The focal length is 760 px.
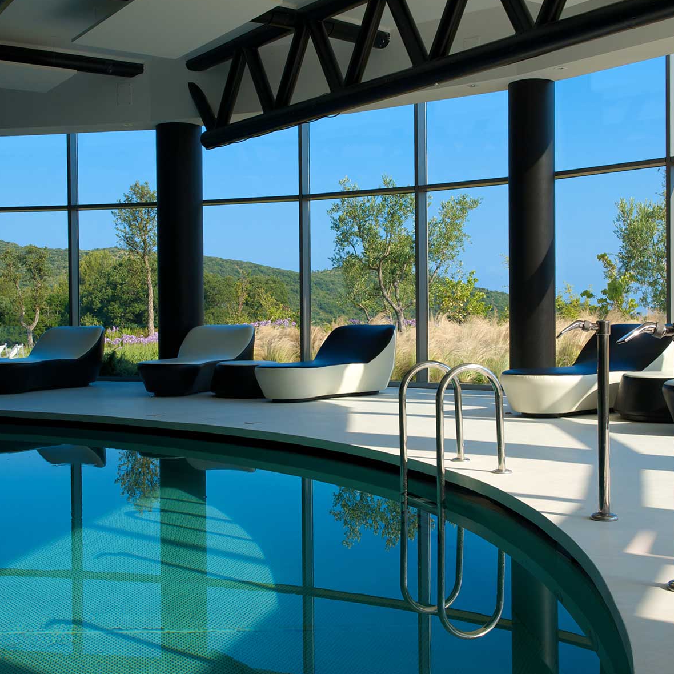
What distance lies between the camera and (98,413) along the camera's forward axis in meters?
7.40

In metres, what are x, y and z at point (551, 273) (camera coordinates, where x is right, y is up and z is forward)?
(2.46, 0.73, 8.71)

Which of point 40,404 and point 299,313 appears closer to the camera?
point 40,404

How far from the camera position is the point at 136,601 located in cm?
298

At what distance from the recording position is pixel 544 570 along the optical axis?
3.27 m

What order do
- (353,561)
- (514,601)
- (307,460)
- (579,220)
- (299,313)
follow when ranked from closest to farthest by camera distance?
(514,601), (353,561), (307,460), (579,220), (299,313)

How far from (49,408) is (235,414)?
2.08 metres

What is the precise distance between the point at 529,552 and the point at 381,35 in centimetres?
640

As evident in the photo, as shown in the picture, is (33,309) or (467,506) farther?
(33,309)

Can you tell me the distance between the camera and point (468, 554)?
3.52 metres

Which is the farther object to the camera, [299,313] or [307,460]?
[299,313]

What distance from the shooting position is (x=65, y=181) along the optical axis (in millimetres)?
11716

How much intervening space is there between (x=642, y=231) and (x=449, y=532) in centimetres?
640

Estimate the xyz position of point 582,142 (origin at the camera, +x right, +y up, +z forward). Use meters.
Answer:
(3.01, 2.39, 9.29)

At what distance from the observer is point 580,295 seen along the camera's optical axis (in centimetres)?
943

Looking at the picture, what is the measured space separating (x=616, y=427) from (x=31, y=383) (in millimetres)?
7113

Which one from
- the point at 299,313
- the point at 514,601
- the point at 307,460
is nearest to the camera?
the point at 514,601

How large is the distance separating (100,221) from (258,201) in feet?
8.23

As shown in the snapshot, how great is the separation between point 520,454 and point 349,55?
228 inches

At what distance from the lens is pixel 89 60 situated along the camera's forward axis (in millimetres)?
9155

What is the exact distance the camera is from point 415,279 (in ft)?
34.1

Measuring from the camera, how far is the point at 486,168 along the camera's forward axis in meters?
9.97

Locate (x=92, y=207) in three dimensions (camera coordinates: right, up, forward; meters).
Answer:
(-3.74, 1.98, 11.62)
